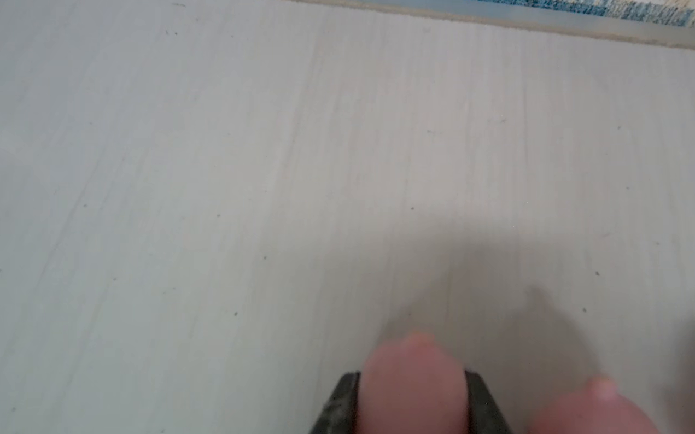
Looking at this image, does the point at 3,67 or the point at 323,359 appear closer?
the point at 323,359

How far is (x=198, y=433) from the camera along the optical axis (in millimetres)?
111

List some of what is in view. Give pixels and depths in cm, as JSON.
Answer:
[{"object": "pink pig", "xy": [413, 412], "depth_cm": 8.3}]

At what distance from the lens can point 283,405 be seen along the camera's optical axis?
0.359ft

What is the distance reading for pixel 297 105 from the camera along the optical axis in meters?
0.141

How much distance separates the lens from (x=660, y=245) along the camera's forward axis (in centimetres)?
10.8

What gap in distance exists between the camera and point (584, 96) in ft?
0.420

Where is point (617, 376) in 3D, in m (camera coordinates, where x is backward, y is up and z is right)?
(-0.099, -0.044, 0.078)

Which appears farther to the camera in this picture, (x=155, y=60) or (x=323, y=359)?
(x=155, y=60)

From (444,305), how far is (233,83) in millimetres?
109

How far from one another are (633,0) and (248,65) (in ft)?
0.899

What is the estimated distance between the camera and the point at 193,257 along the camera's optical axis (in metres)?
0.127

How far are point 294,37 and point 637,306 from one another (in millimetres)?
154

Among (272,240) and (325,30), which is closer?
(272,240)

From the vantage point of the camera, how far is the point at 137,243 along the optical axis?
0.429ft

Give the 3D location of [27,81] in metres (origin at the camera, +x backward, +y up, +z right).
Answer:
(-0.158, 0.048, -0.117)

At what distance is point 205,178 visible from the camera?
135mm

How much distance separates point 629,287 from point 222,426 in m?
0.125
